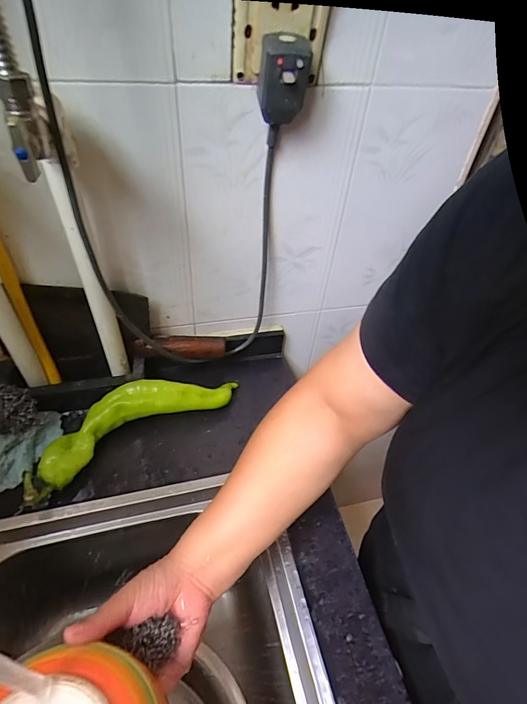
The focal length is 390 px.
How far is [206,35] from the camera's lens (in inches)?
12.45

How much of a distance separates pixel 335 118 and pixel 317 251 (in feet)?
0.527

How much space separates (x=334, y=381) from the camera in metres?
0.358

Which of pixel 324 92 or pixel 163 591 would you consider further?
pixel 324 92

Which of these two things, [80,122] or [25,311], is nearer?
[80,122]

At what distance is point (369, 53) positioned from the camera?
1.264ft

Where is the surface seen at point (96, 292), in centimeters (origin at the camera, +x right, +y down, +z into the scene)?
(-19.0, -6.7, 44.6)

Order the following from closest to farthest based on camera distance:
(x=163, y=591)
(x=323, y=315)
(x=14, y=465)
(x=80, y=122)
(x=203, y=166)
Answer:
1. (x=163, y=591)
2. (x=80, y=122)
3. (x=203, y=166)
4. (x=14, y=465)
5. (x=323, y=315)

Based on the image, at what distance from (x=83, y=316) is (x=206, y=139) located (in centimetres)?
26.8

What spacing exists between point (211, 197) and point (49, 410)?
1.146ft

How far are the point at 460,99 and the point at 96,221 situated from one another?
0.429 m

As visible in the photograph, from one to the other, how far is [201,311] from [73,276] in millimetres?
170

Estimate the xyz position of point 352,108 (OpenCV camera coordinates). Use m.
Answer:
(0.094, -0.258, 0.415)

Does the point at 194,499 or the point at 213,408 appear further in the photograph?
the point at 213,408

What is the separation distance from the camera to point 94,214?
41.9 centimetres

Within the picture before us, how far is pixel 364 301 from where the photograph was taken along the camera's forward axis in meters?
0.621

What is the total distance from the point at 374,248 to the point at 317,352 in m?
0.203

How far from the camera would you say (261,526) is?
0.355 meters

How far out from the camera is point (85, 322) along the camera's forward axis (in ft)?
1.694

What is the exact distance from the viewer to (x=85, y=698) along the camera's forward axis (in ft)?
0.773

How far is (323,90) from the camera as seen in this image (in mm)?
394

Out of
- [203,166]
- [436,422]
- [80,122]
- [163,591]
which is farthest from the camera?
[203,166]

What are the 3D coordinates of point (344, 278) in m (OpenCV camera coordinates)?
(0.119, -0.108, 0.579)
